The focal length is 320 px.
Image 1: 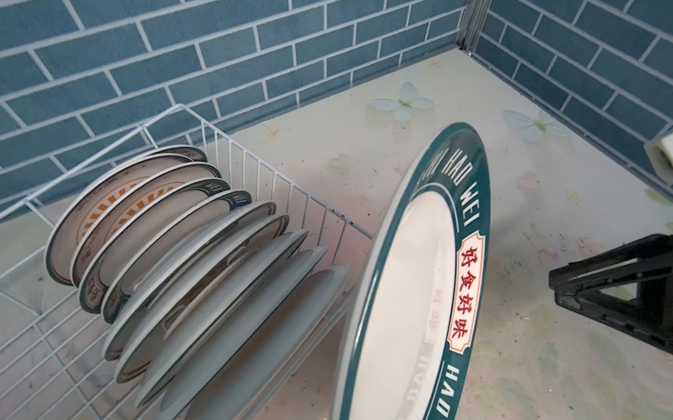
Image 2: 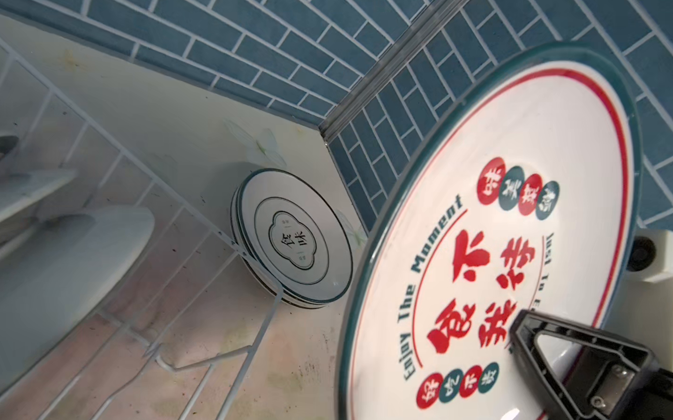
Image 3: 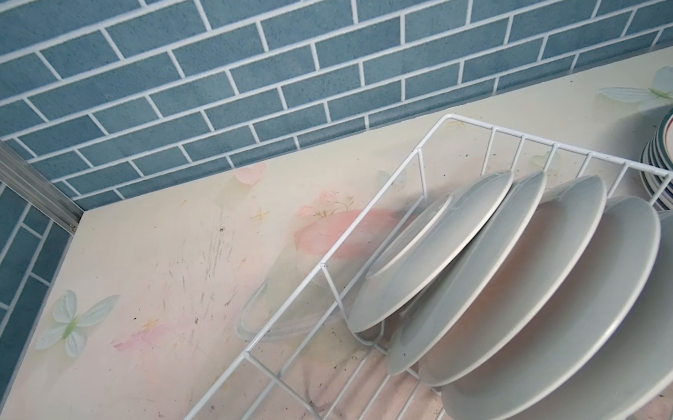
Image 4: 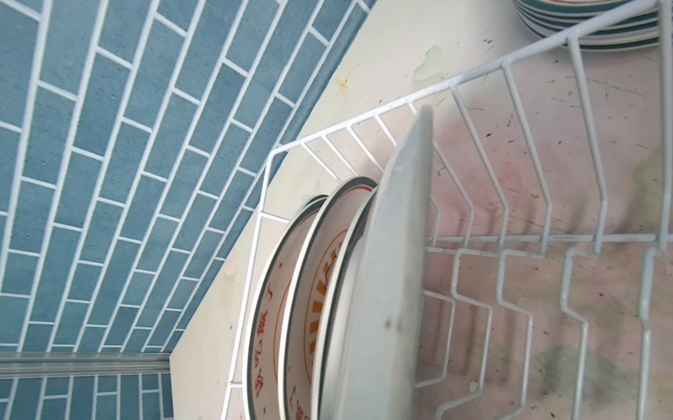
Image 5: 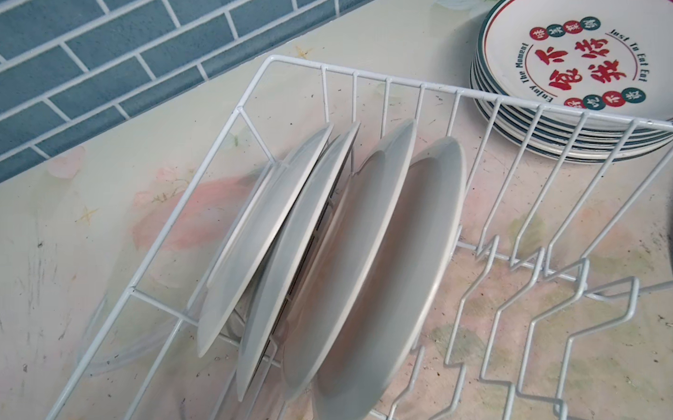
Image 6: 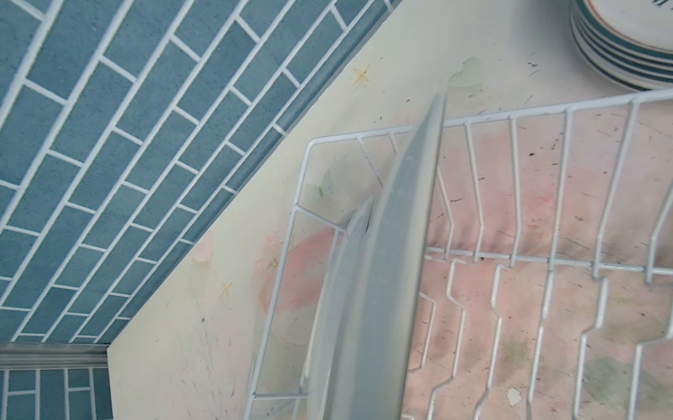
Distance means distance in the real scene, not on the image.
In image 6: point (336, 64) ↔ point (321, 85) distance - 34 millimetres
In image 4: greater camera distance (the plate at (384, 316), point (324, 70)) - point (324, 70)
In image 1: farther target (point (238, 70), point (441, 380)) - point (238, 70)
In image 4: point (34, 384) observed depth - 543 millimetres
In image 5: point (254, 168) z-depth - 375 millimetres
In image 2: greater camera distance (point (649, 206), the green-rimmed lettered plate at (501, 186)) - point (649, 206)
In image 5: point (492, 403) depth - 230 millimetres
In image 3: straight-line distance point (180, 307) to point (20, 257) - 314 millimetres
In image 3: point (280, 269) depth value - 397 millimetres
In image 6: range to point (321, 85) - 502 millimetres
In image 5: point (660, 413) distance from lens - 215 millimetres
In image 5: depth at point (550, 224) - 296 millimetres
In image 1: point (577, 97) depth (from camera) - 644 millimetres
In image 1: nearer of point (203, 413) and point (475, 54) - point (203, 413)
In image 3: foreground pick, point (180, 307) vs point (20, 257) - point (180, 307)
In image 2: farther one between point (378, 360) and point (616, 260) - point (616, 260)
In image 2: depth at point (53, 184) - 146 millimetres
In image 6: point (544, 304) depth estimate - 242 millimetres
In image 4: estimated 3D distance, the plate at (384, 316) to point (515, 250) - 210 millimetres
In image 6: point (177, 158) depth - 458 millimetres
